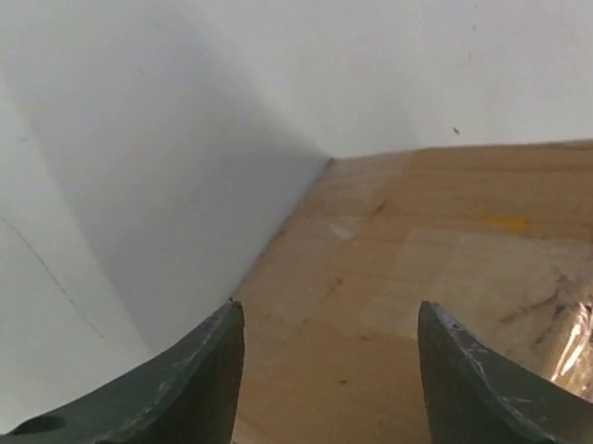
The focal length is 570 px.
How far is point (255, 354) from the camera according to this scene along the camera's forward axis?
21.9 cm

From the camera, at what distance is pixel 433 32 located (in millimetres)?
357

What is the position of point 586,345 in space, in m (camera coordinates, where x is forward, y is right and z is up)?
(0.140, 0.075, -0.032)

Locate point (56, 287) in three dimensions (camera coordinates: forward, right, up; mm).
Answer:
(236, -97, -27)

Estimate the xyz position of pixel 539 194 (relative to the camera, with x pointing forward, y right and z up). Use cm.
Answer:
(17.9, 7.9, 0.9)

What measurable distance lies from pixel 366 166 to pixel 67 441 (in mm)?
221

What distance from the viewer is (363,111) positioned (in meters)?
0.326

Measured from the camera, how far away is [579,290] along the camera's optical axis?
144mm

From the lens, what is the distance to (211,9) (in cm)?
27.2

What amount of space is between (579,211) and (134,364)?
0.192 metres

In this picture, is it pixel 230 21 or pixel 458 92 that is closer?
pixel 230 21

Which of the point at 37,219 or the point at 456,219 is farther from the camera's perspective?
the point at 37,219

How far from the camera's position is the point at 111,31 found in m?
0.247

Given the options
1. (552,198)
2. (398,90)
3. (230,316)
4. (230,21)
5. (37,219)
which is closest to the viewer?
(230,316)

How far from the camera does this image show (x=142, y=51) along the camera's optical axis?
254 mm

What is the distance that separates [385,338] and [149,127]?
14.5 centimetres

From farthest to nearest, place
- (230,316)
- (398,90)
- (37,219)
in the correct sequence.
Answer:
1. (398,90)
2. (37,219)
3. (230,316)

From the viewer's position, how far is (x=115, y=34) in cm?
24.8

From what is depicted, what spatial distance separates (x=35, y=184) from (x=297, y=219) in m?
0.114

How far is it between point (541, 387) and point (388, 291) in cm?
10.5

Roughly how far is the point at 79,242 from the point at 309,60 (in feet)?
0.489

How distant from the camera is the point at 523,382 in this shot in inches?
3.45

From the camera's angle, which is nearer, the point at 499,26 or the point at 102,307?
the point at 102,307
